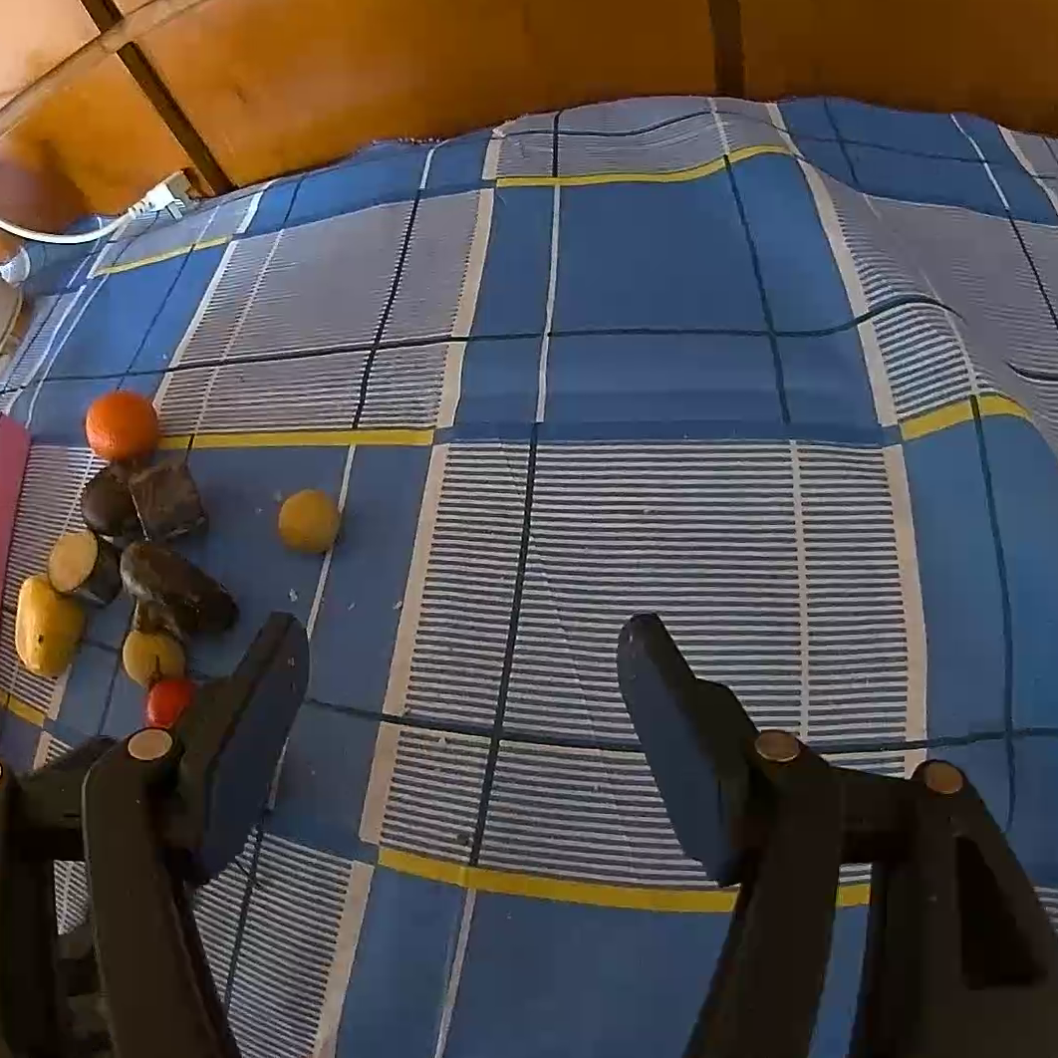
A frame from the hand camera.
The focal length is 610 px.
Picture this frame reflected across its vertical center line. On which side of the smaller orange located at 123,421, left or right, does the yellow fruit located at 311,520 land?
Answer:
Left
Would panning the wrist camera slightly left bring the yellow fruit located at 311,520 nearer the image centre?
Answer:
Yes
Does the small red tomato located at 166,695 lie within pixel columns width / 2 to width?
Answer:
No
Compared with panning left, does panning the camera right carry more or less chance of the dark wrinkled fruit located at 155,574 blocking the middle of the view?
Answer:
Less
